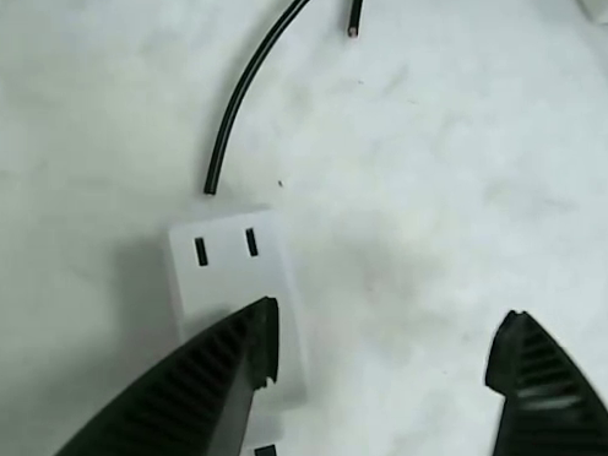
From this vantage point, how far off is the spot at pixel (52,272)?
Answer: 0.145m
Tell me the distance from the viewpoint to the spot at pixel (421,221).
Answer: 0.166m
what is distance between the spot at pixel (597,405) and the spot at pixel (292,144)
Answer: 0.104m
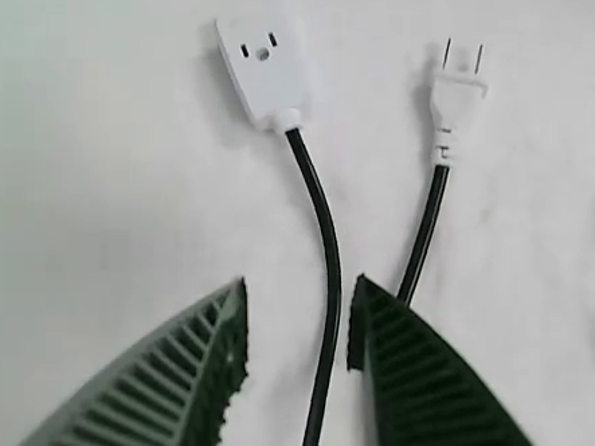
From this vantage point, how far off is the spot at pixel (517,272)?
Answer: 0.212m
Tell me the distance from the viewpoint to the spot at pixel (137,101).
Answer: 0.228m
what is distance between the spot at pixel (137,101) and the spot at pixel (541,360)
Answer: 0.169m
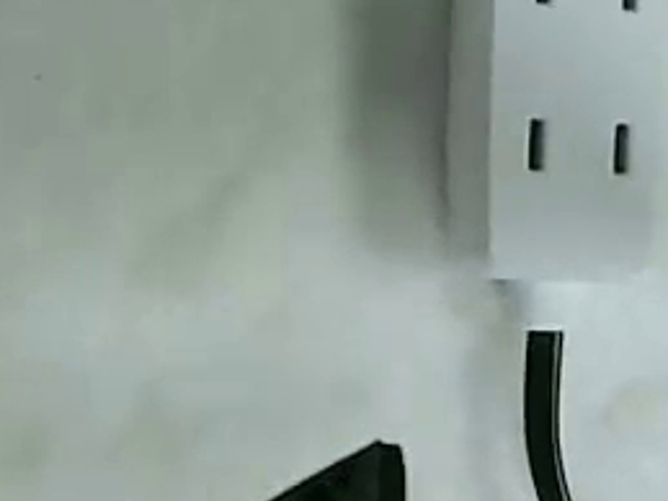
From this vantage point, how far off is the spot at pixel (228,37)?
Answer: 0.172m
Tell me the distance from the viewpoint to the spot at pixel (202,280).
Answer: 0.172m
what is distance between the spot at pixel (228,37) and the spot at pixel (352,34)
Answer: 0.018m
